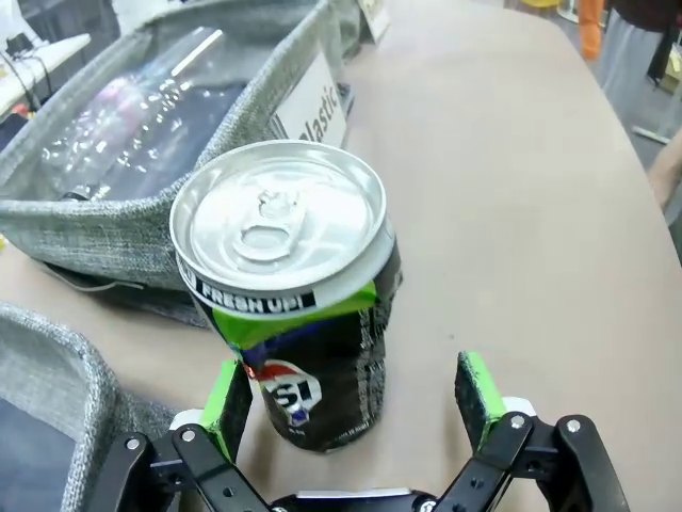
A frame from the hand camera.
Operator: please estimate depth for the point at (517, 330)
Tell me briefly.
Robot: Close to 208 millimetres.
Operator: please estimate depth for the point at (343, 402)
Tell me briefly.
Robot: Close to 134 millimetres.
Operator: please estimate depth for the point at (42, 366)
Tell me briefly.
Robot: Close to 182 millimetres.
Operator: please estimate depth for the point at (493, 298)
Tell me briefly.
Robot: Close to 222 millimetres.
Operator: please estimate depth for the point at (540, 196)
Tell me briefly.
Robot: Close to 275 millimetres.
